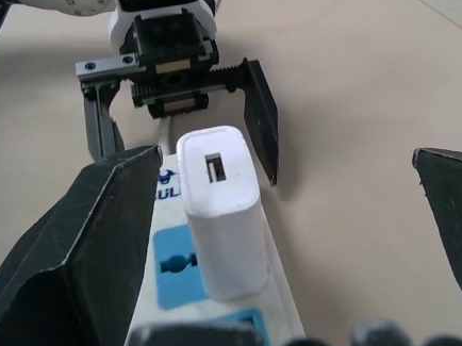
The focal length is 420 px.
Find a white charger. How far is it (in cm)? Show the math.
Position in the image: (218, 177)
Edge pixels: (206, 129), (243, 295)
Size in the image = √((243 − 206)² + (295 − 129)²) = 170 px
Real size ≈ 6.8 cm
Distance from the camera = focal length × real size ÷ size in the image = 420 × 6.8 ÷ 170 = 16.8 cm
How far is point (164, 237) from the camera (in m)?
0.169
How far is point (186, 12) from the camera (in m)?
0.242
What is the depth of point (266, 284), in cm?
16.0
